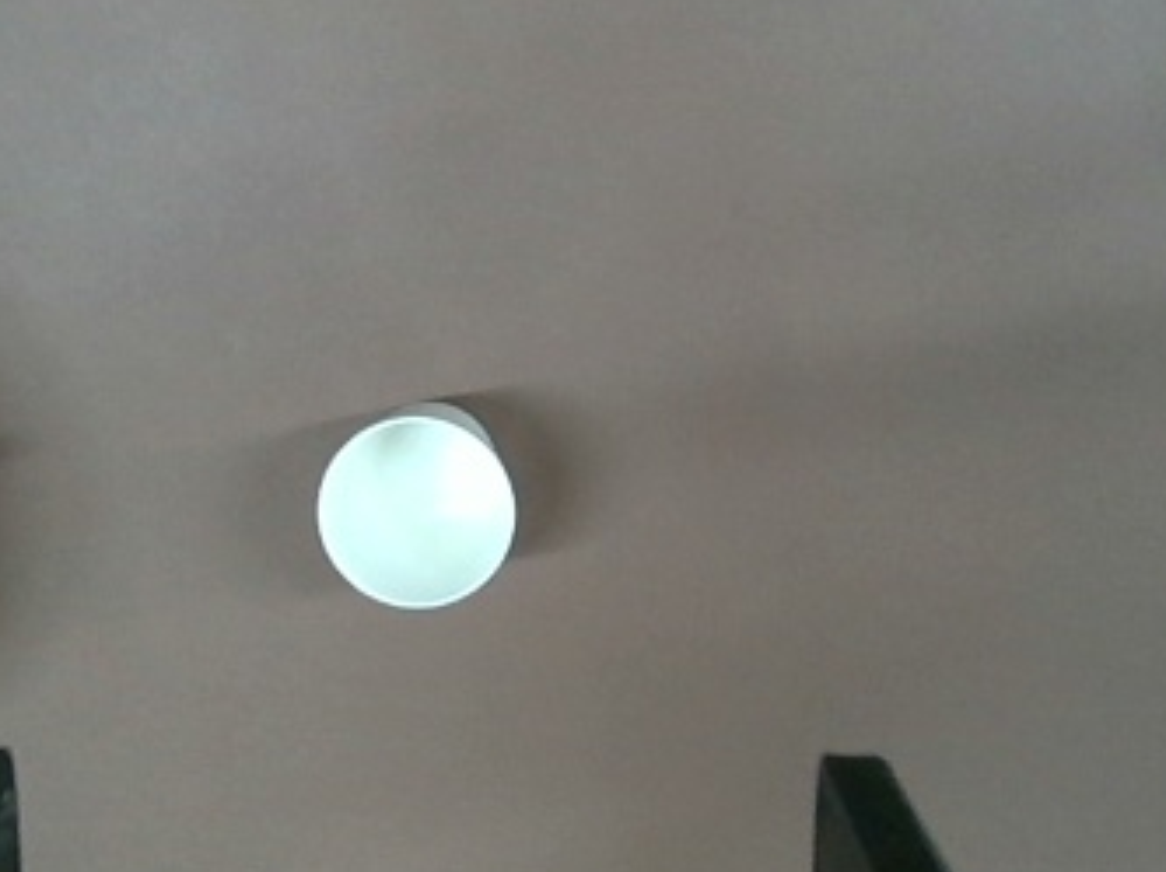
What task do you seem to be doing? Probably reaching to pick up a white cup.
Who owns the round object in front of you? I can't tell from the photo.
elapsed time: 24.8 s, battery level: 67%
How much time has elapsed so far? 24.8 seconds
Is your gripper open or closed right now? My gripper is open, with its fingers spread wide apart.
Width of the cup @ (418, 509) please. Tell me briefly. Looks like 7.9 centimeters.
